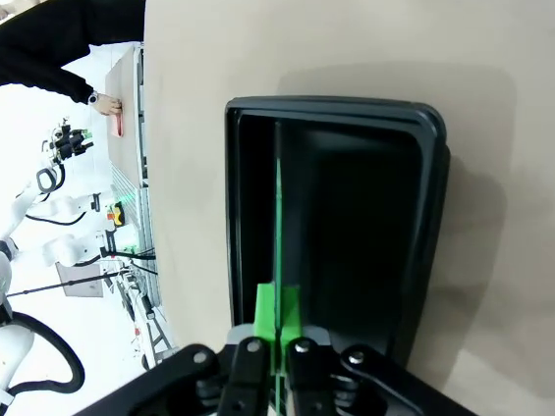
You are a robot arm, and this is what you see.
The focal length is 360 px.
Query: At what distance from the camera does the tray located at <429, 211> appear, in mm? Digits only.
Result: 97
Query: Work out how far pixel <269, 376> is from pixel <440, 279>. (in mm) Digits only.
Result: 80
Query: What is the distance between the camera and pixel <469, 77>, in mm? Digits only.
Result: 106
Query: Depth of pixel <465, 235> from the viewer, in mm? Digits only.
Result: 119
